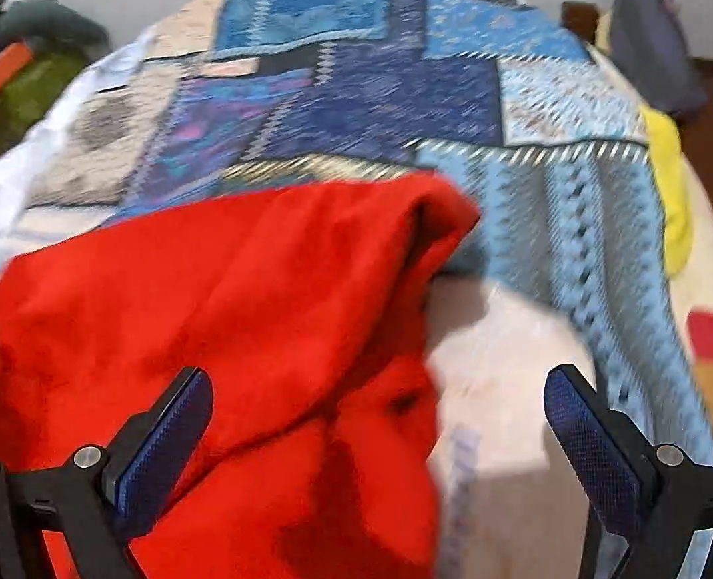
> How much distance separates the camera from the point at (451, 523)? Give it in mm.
About 175mm.
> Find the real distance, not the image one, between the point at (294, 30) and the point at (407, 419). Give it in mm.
About 509mm.
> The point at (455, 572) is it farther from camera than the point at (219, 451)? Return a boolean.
False
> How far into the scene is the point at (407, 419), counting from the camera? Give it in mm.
About 193mm.
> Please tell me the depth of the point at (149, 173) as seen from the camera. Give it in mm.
About 434mm.
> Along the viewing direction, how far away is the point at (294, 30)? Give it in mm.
About 470mm.
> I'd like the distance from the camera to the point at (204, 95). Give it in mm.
About 476mm.
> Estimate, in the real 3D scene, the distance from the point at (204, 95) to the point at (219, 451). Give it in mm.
About 458mm.
